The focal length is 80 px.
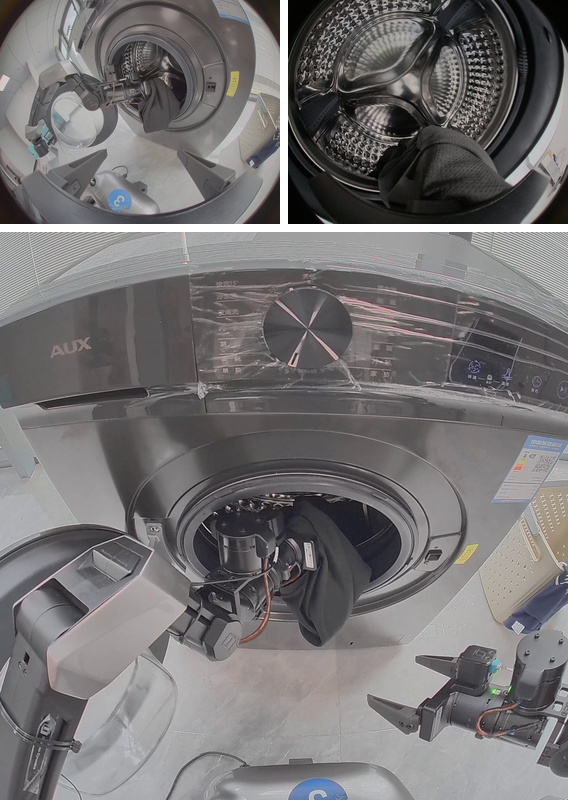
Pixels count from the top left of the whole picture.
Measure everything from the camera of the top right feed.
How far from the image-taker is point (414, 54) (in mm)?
173

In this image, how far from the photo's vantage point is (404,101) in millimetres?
226

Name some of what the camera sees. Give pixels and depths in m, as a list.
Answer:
- steel drum (404, 73): 0.184 m

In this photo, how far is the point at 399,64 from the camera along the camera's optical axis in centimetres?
17.2

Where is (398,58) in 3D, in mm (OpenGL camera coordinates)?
(-77, 141, -167)

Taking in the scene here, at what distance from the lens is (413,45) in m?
0.165

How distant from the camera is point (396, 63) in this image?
6.65 inches

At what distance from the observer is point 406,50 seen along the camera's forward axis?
0.165 metres

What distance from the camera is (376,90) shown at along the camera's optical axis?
7.09 inches

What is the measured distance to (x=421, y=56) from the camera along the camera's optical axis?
17.8cm
